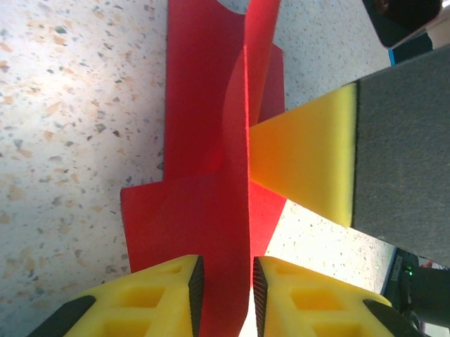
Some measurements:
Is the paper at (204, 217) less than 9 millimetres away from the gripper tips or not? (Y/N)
N.

